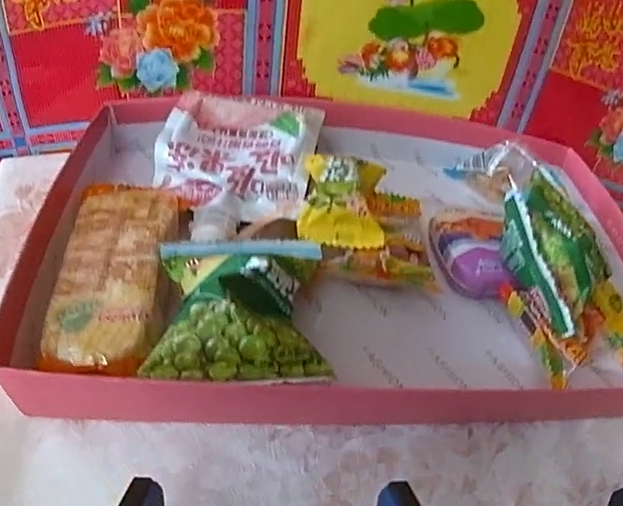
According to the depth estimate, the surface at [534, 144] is 27 centimetres from the camera.
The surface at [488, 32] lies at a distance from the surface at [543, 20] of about 3 centimetres.
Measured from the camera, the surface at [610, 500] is 11 centimetres away.
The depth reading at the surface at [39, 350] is 14 centimetres.
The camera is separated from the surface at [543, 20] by 22 centimetres.
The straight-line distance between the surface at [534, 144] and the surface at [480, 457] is 20 centimetres.
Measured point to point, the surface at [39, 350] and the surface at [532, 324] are 18 centimetres apart.
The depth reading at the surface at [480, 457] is 15 centimetres.
